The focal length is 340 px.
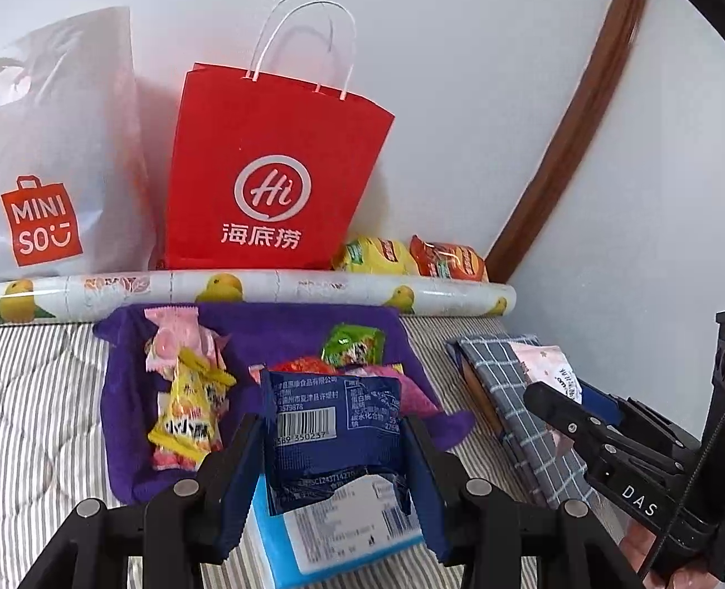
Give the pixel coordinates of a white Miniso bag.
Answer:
(53,170)

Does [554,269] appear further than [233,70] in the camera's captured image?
Yes

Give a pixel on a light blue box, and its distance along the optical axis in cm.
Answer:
(331, 549), 19.0 cm

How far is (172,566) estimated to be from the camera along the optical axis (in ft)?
0.135

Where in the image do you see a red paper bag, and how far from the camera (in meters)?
[270,170], 0.339 meters

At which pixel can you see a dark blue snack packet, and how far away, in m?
(334, 422), 0.107 m

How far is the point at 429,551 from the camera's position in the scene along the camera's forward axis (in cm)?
26.2

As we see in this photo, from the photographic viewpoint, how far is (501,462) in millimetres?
386

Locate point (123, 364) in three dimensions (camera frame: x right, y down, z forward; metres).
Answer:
(-0.216, 0.059, 0.251)

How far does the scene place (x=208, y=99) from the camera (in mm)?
260

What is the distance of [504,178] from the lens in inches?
25.75

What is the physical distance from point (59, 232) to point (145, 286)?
118 millimetres

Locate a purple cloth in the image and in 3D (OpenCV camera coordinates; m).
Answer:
[248, 331], at (-0.132, 0.042, 0.379)

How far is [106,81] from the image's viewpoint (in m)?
0.189

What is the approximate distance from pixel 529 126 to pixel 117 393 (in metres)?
0.780

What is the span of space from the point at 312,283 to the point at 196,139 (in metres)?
0.216

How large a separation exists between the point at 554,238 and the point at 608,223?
0.140m

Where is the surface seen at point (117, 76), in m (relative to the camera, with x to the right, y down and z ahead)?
(-0.209, -0.207, 0.201)

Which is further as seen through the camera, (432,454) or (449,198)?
(449,198)

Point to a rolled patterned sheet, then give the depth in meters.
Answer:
(237,293), 0.364 meters

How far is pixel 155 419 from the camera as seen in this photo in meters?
0.254

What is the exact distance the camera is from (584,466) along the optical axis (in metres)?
0.407

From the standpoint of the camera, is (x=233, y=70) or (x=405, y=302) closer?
(x=233, y=70)
